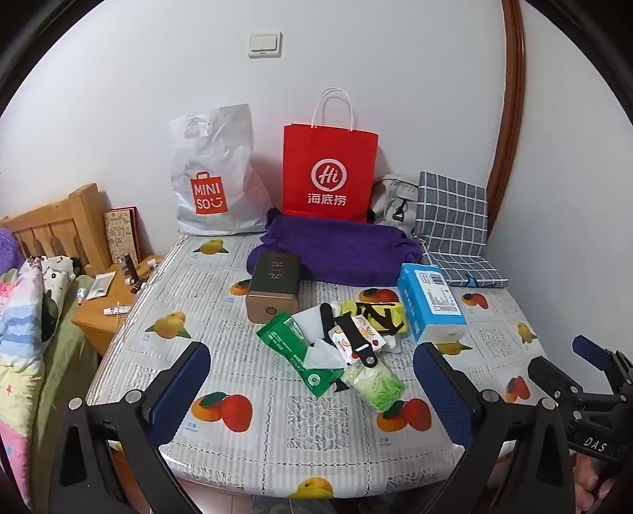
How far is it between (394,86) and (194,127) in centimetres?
53.8

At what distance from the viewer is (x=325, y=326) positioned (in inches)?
13.99

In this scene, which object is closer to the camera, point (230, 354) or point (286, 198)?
point (230, 354)

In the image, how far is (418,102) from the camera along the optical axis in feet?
1.74

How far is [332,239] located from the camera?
0.61 metres

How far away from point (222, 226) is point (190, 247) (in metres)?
0.10

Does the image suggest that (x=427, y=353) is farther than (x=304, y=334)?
No

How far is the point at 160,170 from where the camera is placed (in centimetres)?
62.3

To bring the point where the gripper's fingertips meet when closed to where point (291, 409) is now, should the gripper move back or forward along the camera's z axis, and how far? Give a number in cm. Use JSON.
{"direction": "forward", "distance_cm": 14.9}

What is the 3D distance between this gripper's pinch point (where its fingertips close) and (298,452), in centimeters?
20.6

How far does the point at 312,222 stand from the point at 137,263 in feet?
2.22

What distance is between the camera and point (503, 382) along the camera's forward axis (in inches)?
11.95

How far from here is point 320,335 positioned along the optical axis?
350 millimetres

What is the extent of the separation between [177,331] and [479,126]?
0.99 meters

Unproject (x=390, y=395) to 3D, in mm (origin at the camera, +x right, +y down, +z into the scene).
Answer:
(102, 158, 279)

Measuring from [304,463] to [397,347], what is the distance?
226 mm

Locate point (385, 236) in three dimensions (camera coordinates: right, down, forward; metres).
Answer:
(0.191, -0.101, 0.613)

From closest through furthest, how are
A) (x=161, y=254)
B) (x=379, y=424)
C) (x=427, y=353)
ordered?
(x=427, y=353)
(x=379, y=424)
(x=161, y=254)

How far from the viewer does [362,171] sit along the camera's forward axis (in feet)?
1.82

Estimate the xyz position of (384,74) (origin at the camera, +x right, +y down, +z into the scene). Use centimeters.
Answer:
(20.0, -56.0, 48.4)

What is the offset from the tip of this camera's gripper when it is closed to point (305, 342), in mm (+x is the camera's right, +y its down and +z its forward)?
(-10, 58, 198)

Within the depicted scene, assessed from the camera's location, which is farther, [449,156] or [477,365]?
[449,156]

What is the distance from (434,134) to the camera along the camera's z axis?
0.59m

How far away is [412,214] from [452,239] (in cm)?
13.5

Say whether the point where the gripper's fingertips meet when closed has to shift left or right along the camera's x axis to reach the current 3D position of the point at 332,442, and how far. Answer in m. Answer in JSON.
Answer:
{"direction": "right", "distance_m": 0.024}

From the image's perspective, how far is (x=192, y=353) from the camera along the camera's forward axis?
8.9cm

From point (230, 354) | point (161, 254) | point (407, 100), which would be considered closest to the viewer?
point (230, 354)
